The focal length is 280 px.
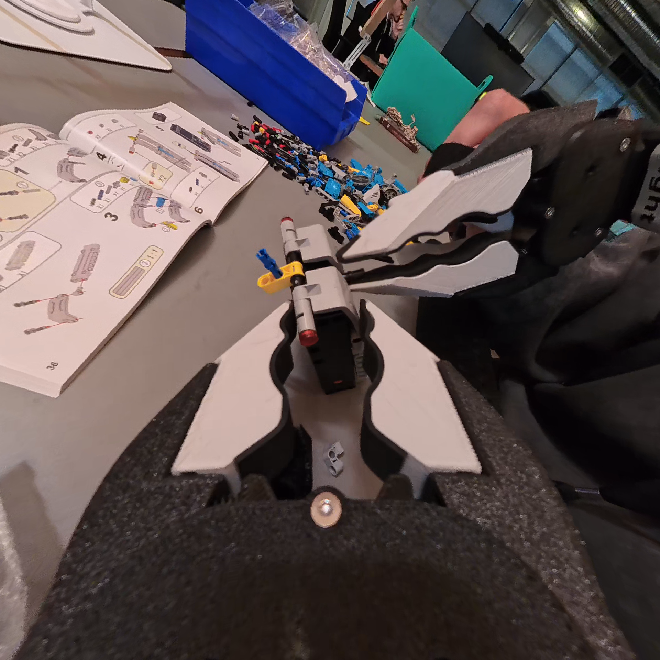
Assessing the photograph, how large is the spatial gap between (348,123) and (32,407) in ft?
2.040

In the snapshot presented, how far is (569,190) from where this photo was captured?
0.142 metres

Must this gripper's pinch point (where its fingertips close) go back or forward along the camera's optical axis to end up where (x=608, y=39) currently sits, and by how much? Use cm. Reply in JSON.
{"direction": "forward", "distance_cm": 409.2}

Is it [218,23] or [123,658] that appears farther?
[218,23]

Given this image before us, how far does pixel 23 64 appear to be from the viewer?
253mm

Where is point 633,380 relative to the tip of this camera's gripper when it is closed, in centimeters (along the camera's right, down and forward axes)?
(27.9, 6.0, 10.2)

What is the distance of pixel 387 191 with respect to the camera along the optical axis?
51.4cm

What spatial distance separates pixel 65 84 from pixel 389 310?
1.296 feet

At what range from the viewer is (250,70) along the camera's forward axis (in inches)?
17.79

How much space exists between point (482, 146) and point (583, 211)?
0.074m

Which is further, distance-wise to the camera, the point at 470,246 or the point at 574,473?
the point at 574,473

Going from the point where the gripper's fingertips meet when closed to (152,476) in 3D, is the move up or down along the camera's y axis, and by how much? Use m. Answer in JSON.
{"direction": "down", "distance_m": 0.046}

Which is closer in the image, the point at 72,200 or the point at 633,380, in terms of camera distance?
the point at 72,200

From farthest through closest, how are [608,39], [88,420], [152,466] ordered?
[608,39], [88,420], [152,466]

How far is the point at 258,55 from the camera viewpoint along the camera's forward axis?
1.425ft

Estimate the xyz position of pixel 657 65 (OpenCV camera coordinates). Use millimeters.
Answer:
(4583, -3702, 3876)

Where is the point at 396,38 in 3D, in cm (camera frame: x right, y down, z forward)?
(61.8, -269.4, 256.0)

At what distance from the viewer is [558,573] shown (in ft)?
0.155

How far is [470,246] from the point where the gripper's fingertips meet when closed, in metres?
0.087

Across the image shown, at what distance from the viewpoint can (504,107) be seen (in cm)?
14.8

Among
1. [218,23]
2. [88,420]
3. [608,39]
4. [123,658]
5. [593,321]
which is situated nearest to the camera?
[123,658]

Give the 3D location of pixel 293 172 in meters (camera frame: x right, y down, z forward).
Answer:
(-0.052, -0.227, 0.398)

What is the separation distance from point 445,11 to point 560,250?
23.534 feet

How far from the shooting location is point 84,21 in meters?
0.335

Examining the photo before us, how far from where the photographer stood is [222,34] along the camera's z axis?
43.1 cm

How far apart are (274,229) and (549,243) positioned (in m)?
0.246

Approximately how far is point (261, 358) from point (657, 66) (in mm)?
7020
